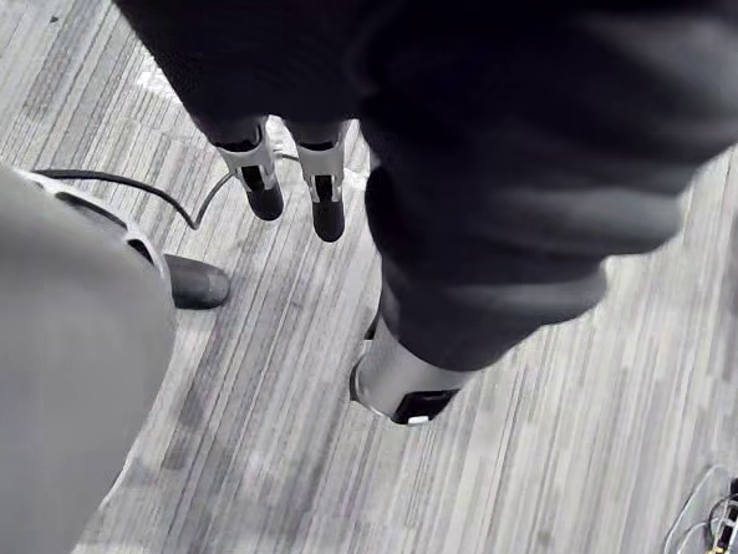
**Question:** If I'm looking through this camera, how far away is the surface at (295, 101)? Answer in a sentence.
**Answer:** Measured from the camera, the surface at (295, 101) is 7.8 cm away.

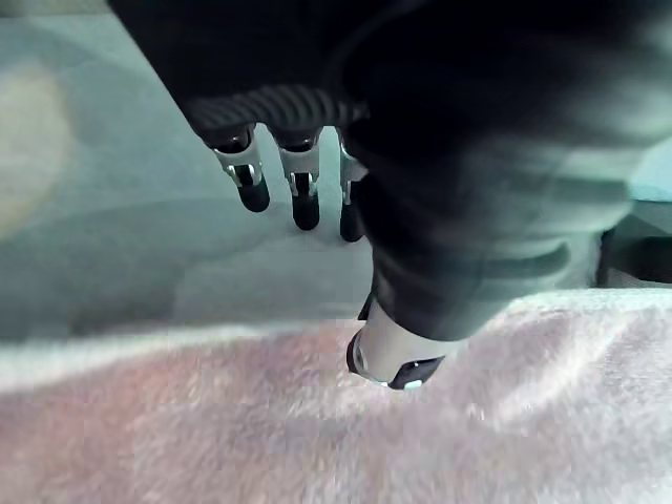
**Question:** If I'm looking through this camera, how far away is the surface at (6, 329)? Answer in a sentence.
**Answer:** Measured from the camera, the surface at (6, 329) is 14.1 cm away.

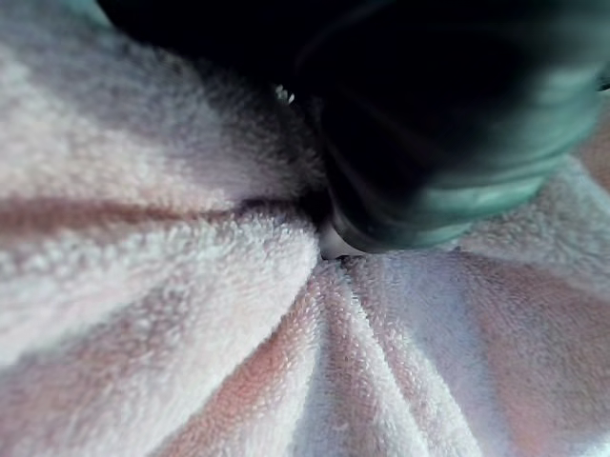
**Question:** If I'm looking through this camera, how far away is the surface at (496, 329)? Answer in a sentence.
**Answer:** Measured from the camera, the surface at (496, 329) is 9.2 cm away.

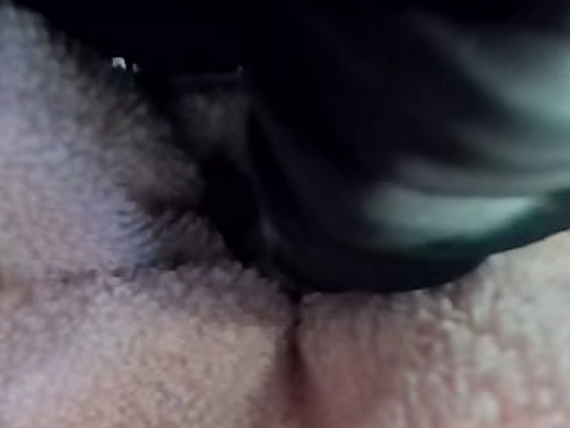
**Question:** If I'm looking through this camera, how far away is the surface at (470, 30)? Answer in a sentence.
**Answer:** Measured from the camera, the surface at (470, 30) is 5.4 cm away.

